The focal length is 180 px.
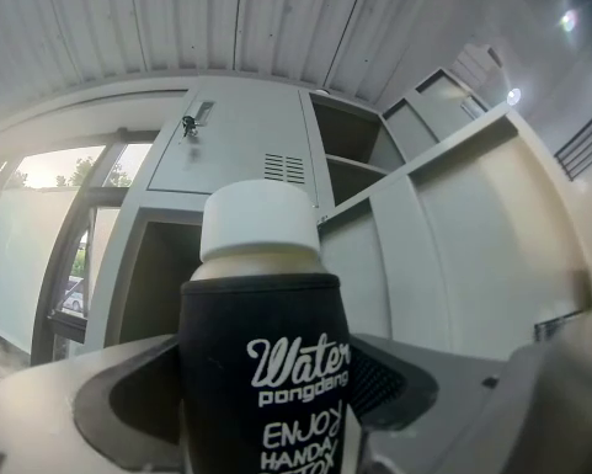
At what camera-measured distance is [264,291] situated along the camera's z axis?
8.0 cm

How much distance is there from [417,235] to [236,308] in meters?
0.148

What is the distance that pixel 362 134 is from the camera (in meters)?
0.599

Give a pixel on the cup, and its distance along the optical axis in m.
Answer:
[265,393], 0.066 m

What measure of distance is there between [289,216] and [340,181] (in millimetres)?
430

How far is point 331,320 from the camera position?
0.301ft

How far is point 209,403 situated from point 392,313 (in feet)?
0.481

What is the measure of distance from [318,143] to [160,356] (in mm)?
400

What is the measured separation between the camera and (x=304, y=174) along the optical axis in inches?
12.05

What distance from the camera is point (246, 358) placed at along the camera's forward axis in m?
0.070

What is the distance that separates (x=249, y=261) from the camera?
9.3 centimetres

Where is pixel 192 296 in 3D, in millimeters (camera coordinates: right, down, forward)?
(-52, 31, 83)

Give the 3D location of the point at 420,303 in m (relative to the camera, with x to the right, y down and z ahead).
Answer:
(0.097, 0.049, 0.130)

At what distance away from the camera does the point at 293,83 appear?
3.993ft

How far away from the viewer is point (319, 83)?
51.06 inches

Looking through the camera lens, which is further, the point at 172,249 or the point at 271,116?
the point at 271,116

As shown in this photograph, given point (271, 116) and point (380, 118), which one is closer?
point (271, 116)

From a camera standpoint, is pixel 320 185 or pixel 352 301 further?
pixel 320 185
